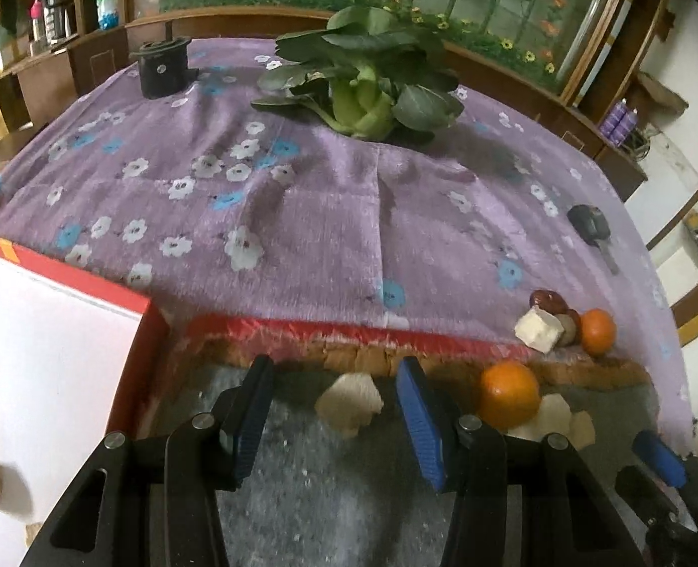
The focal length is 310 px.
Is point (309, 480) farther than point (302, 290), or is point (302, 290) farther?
point (302, 290)

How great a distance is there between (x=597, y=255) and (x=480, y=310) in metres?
0.219

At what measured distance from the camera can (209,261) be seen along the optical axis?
0.156 meters

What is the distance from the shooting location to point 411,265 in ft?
0.609

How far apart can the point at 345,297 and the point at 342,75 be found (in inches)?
6.79

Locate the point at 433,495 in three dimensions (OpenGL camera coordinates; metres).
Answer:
(0.040, -0.096, -0.114)

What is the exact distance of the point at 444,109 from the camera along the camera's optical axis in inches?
7.69

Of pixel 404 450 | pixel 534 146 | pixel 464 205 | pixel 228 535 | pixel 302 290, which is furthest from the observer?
pixel 534 146

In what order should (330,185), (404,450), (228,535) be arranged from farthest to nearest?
(330,185), (404,450), (228,535)

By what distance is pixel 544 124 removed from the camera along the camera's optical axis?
3.394 ft

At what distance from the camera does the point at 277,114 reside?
25.3 cm

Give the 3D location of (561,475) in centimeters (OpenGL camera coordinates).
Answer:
(5.4, -4.7, -5.2)

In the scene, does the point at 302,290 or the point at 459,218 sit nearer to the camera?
the point at 302,290

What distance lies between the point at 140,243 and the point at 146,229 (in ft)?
0.037

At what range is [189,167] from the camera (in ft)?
0.637

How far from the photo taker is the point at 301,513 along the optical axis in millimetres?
99

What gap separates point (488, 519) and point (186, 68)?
0.416 meters

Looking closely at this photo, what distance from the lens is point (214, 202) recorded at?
18.0 cm

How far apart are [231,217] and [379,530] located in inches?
7.16

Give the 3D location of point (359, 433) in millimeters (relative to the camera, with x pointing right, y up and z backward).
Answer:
(5, -64, -122)

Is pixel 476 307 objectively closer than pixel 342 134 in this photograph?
Yes

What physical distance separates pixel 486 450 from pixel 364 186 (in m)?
0.186

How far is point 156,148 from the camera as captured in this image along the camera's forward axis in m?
0.201
